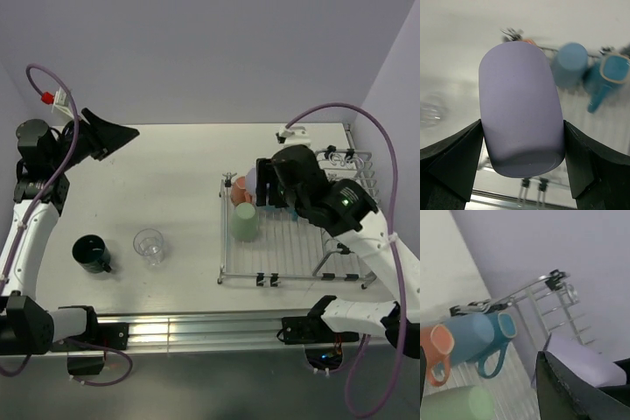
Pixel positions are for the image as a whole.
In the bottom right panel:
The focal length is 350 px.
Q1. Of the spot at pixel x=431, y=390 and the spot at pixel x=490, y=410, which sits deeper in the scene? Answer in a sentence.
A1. The spot at pixel x=431, y=390 is more distant.

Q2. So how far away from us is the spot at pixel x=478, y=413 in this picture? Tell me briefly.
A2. Approximately 47cm.

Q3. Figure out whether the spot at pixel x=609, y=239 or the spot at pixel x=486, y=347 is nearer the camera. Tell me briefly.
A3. The spot at pixel x=486, y=347, I think.

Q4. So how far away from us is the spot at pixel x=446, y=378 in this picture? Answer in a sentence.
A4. I'd say 52cm.

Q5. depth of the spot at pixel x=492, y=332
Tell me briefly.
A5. 58cm or so.

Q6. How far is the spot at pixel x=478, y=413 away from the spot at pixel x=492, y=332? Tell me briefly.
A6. 15cm or so.

